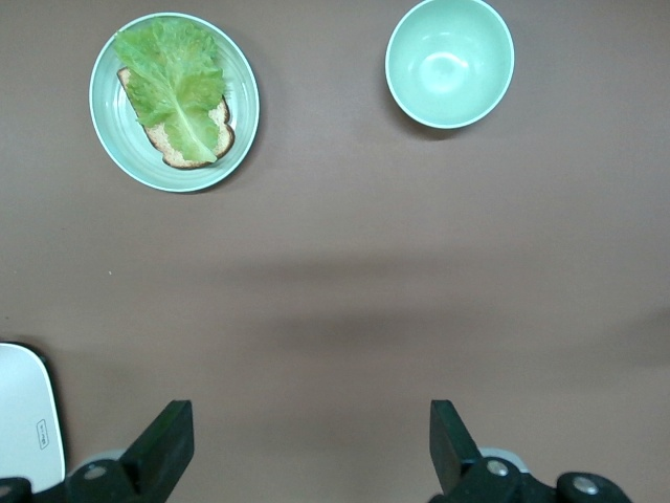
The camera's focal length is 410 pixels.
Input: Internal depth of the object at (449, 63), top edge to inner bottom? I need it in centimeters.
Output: 4.1
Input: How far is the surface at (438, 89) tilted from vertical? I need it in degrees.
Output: 86
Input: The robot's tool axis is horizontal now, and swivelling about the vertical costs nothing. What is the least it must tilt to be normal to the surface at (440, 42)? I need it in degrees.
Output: 68
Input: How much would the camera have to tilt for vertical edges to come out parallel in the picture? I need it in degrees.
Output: 80
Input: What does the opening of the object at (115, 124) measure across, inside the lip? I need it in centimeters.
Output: 19.0
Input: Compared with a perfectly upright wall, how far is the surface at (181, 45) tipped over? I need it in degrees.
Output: 78
